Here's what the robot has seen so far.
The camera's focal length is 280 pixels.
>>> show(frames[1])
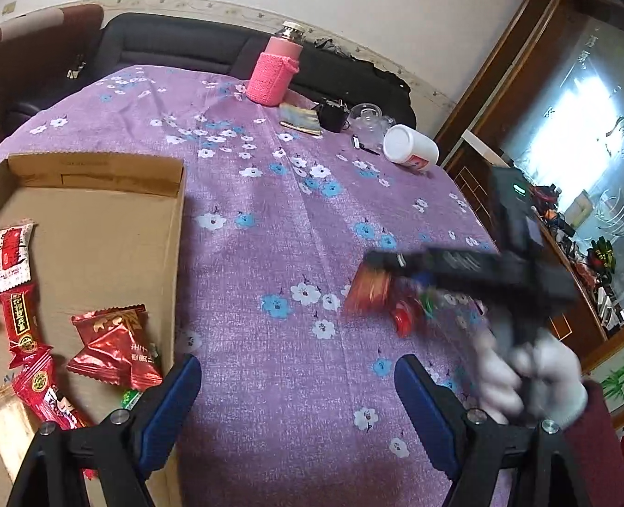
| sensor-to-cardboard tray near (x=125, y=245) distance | 7.4 in |
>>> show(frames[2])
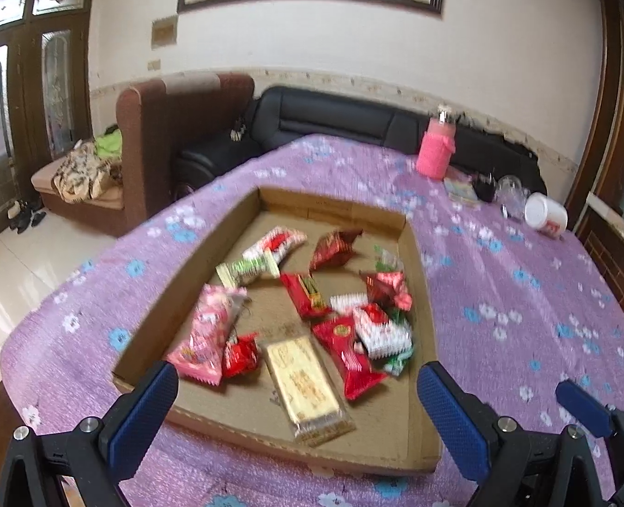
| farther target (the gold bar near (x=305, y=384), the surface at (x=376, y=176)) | The surface at (x=376, y=176) |
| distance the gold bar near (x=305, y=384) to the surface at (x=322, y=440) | 1.6 in |
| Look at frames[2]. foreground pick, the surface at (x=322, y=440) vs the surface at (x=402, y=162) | The surface at (x=322, y=440) |
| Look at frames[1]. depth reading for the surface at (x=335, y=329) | 9.0 in |
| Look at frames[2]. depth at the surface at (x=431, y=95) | 57.7 in |
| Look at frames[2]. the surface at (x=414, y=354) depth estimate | 8.4 in |
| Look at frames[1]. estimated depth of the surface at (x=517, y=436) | 2.2 in |
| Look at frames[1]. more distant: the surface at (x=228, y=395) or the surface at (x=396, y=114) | The surface at (x=396, y=114) |
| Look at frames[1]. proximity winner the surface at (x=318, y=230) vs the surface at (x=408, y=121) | The surface at (x=318, y=230) |
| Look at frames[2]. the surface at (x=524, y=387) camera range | 8.1 in |
